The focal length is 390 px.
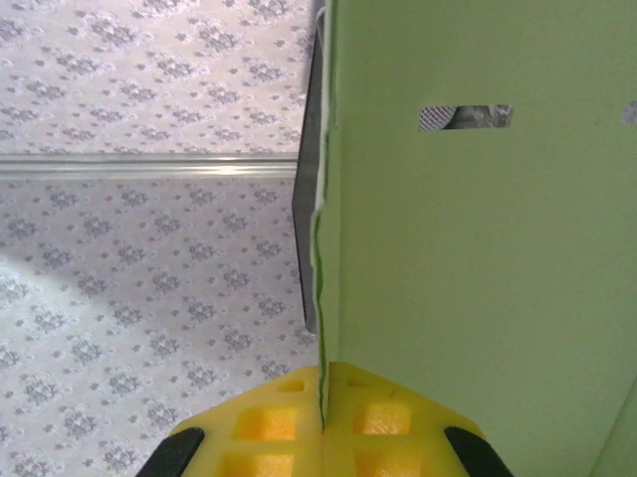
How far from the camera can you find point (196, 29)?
50.0cm

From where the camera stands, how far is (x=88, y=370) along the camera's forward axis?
664mm

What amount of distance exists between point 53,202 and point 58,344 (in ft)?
0.895

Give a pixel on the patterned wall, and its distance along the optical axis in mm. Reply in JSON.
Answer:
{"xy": [149, 259], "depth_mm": 740}

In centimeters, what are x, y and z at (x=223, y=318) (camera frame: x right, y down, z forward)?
(-18.0, 14.9, 72.6)

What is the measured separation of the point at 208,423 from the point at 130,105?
0.682 m

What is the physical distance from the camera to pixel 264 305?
0.745 metres

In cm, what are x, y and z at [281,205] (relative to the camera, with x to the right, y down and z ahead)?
(-8.1, -7.1, 81.6)

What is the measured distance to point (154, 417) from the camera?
657 millimetres

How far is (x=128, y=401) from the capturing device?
25.94 inches

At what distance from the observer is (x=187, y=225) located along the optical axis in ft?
2.534

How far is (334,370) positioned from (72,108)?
0.713 m

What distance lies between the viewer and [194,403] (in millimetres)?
673

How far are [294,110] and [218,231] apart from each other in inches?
11.01

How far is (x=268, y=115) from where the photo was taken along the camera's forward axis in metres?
0.687

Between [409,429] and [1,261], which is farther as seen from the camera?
[1,261]

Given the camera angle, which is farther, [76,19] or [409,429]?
[76,19]

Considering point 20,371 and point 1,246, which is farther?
point 1,246
